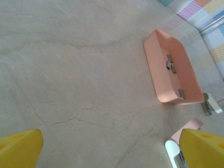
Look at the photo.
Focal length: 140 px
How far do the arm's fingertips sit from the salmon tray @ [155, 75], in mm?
237 mm.
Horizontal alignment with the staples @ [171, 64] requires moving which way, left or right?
Right.
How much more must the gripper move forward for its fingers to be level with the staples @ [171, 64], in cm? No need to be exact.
30 cm.
